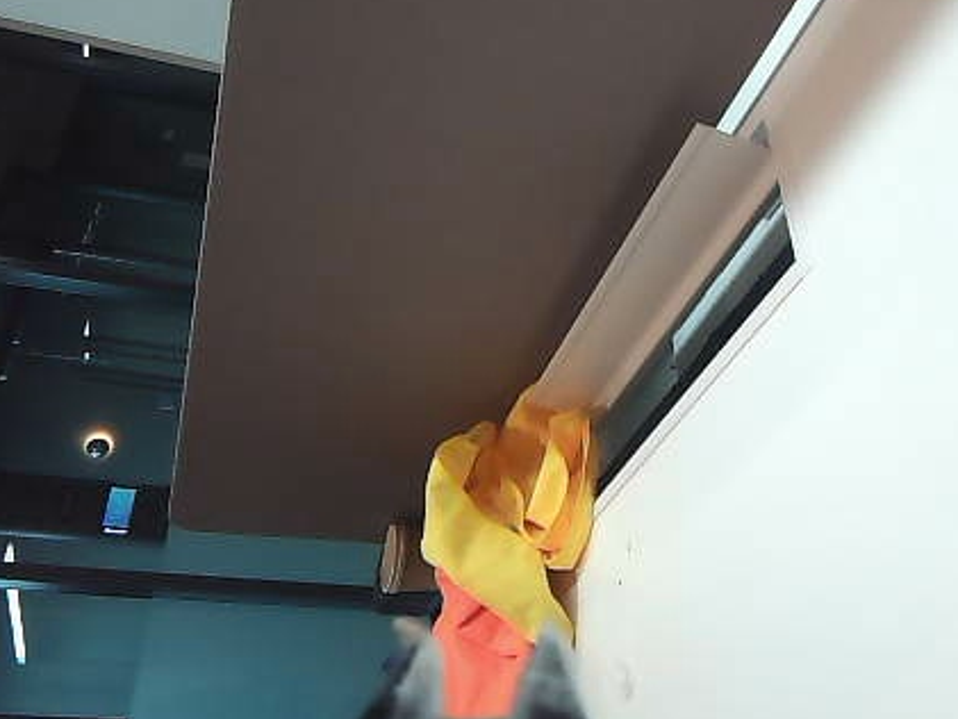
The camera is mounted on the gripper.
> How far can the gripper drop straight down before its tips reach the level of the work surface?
284 mm
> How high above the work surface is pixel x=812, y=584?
0 mm
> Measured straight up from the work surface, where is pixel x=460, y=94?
198 mm
